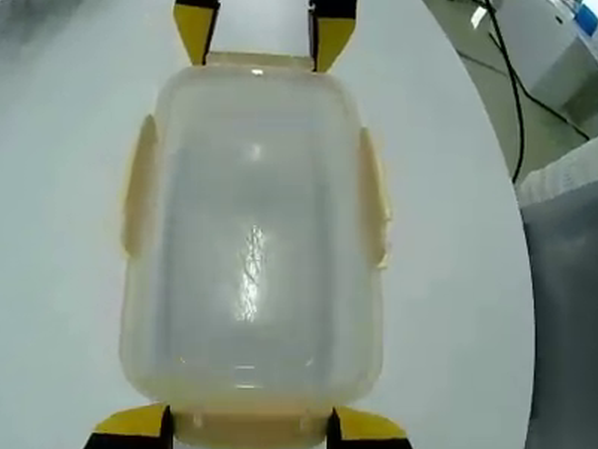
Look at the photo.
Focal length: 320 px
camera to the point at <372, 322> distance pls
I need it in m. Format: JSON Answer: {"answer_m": 0.199}
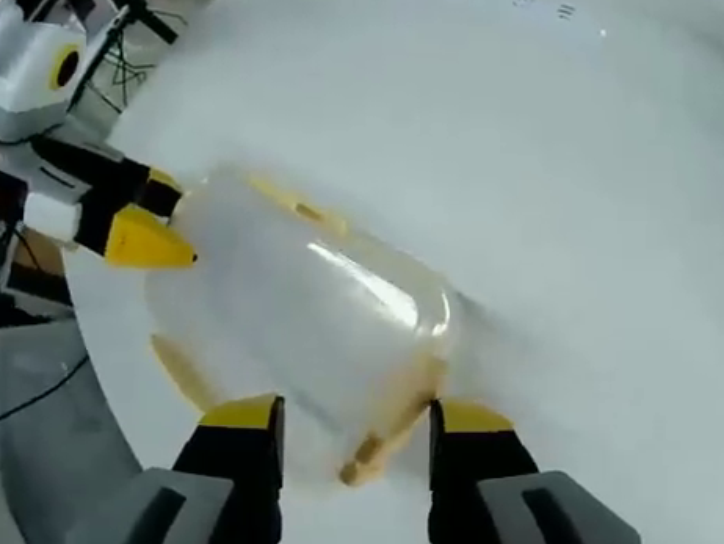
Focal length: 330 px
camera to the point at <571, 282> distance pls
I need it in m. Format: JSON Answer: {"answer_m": 0.158}
